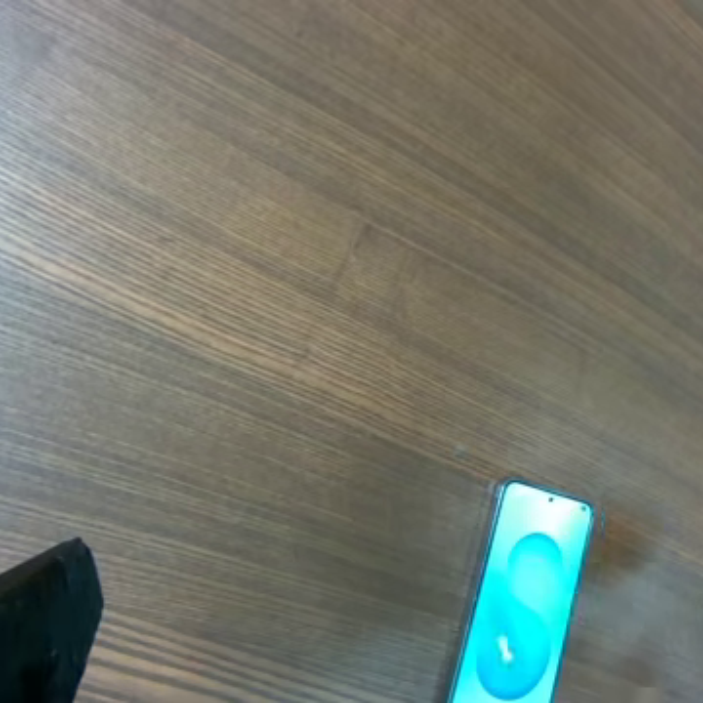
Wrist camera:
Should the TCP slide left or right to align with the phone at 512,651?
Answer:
Right for the phone at 512,651.
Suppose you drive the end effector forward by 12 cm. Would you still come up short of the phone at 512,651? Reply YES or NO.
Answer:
YES
